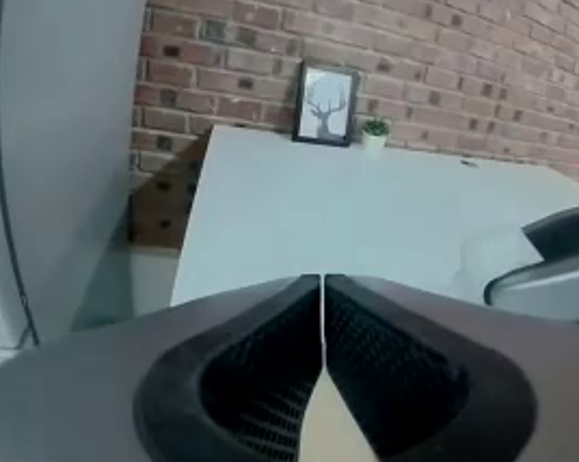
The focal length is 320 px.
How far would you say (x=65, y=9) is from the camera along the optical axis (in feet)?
0.843

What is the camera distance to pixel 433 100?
839mm

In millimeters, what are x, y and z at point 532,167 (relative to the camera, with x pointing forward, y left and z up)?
(1021, -895, 183)

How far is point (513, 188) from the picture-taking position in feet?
2.581

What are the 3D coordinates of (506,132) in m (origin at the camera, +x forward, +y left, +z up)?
(0.955, -0.749, 0.298)

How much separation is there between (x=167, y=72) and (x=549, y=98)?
1.272 meters

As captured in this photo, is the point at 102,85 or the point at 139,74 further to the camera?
the point at 139,74

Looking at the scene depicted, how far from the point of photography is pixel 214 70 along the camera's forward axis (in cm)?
70.2

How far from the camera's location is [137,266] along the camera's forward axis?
95.0 cm

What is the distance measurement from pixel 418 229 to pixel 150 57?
68.1cm

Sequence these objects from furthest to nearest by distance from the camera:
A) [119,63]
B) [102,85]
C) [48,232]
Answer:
[119,63] → [102,85] → [48,232]

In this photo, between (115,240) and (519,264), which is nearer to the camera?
(519,264)

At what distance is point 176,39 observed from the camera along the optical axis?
2.120ft

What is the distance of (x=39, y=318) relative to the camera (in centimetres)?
33.2

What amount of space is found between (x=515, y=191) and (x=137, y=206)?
1.023m

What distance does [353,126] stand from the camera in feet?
2.756

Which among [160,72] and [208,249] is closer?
[208,249]

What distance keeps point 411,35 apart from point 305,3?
30.7 cm

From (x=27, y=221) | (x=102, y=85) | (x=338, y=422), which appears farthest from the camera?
(x=102, y=85)

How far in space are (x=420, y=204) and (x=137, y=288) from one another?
83.1cm

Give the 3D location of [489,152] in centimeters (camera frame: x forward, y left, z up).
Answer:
(98.3, -68.2, 23.5)

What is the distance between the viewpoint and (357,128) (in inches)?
33.34

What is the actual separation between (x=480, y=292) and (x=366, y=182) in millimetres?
502
